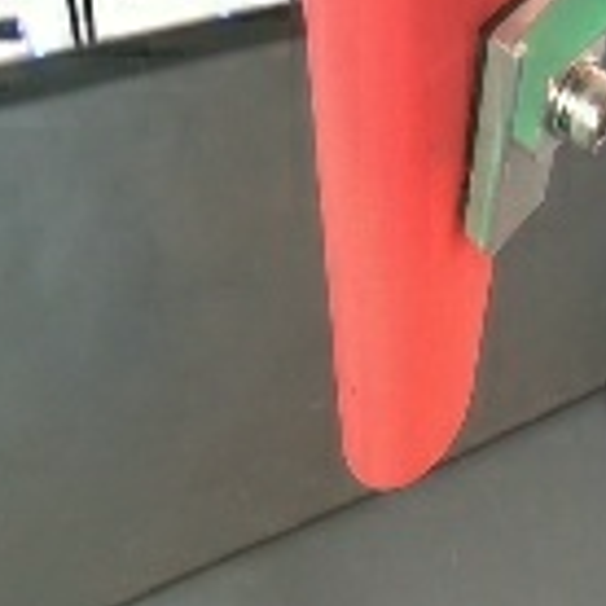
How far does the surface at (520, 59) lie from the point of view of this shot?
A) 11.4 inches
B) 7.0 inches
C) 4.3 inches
C
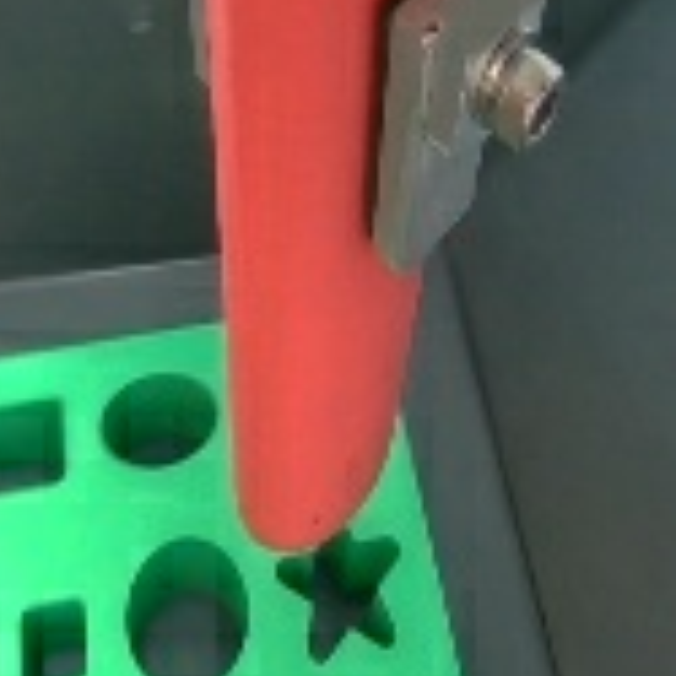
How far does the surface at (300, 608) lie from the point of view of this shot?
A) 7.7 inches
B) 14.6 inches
B
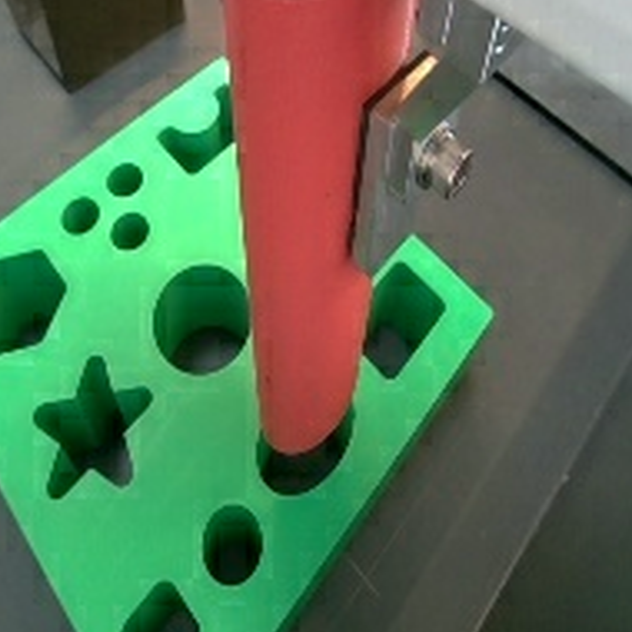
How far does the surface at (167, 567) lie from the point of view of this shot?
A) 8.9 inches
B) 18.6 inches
A
